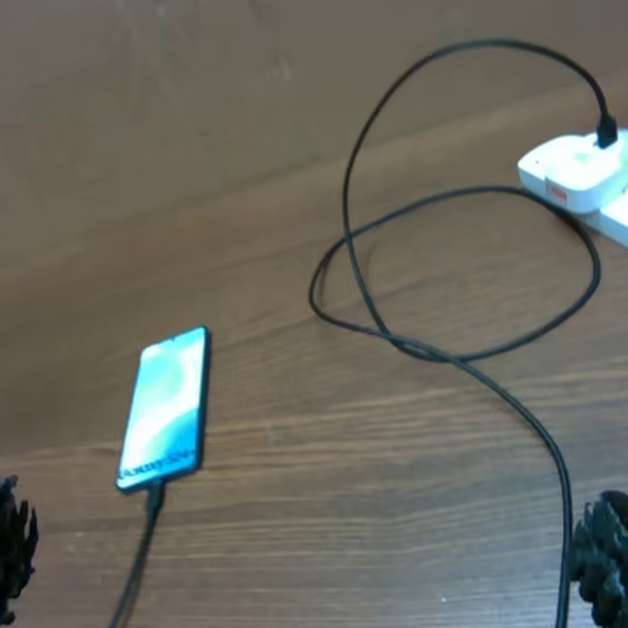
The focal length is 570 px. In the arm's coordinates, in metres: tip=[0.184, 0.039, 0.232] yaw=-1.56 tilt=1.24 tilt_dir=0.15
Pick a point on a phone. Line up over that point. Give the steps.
Phone: at (164, 442)
Going straight down, the gripper lands: below the image
Error right in the image ≈ -0.229 m
Error up in the image ≈ 0.207 m
Image right, in the arm's axes = (cos(yaw), sin(yaw)) = (cos(-1.56), sin(-1.56)) = (0.011, -1.000)
Image up, in the arm's axes = (-sin(yaw), cos(yaw)) = (1.000, 0.011)
Move = error right · image right + error up · image up = -0.229 · (0.011, -1.000) + 0.207 · (1.000, 0.011) = (0.204, 0.231) m
Target = tip + move = (0.184, 0.039) + (0.204, 0.231) = (0.388, 0.270) m
Distance to move = √(0.204² + 0.231²) = 0.308 m
Lined up to begin with (within 0.02 m)? 0.308 ≥ 0.02, so no
